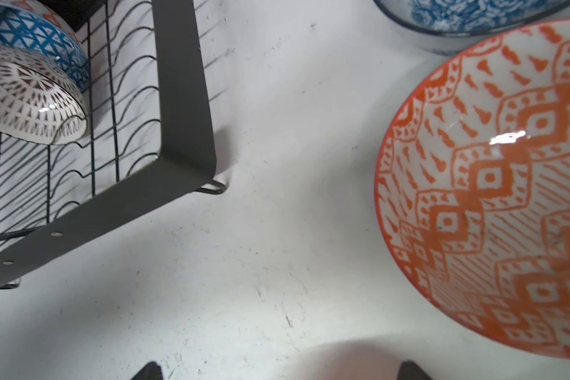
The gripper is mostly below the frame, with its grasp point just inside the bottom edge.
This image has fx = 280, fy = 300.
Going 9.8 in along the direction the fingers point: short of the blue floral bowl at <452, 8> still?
No.
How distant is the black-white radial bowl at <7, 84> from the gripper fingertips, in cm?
Approximately 43.0 cm.
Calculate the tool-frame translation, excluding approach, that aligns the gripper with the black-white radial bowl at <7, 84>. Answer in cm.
Move the gripper 31.0 cm left and 7.0 cm up.
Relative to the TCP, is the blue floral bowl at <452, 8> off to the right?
Yes.
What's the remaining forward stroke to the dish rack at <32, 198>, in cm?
Roughly 26.6 cm ahead of the tips.
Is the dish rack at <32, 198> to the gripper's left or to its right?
I'm going with left.
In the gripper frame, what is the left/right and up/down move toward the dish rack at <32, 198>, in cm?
In the tool frame, pointing the fingers straight at the dish rack at <32, 198> calls for a shift of 31.1 cm left and 5.2 cm down.
